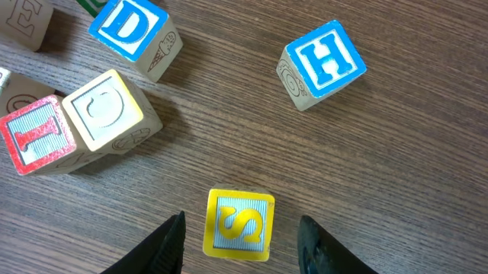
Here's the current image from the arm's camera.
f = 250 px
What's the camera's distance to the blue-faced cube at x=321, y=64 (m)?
Estimated at 0.117 metres.

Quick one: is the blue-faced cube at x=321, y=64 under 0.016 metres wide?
no

